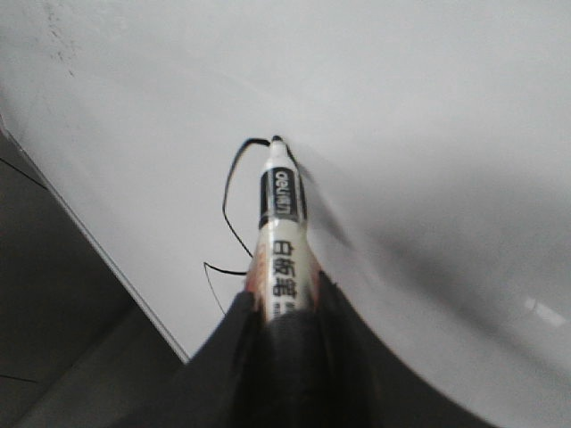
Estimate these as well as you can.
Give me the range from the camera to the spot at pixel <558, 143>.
11.3 centimeters.
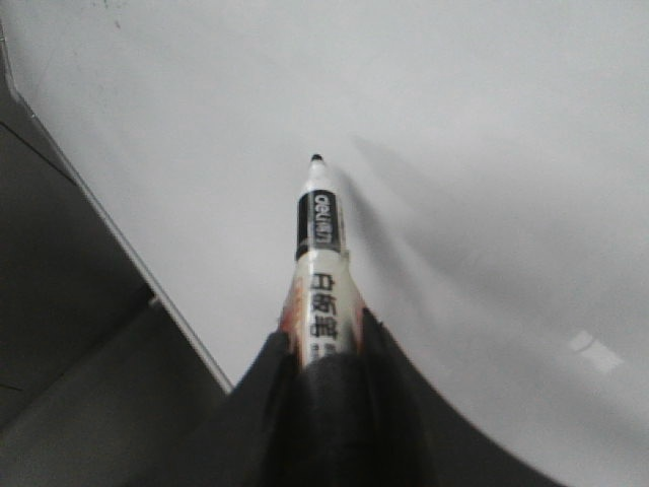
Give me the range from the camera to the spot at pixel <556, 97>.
14.7 centimeters.
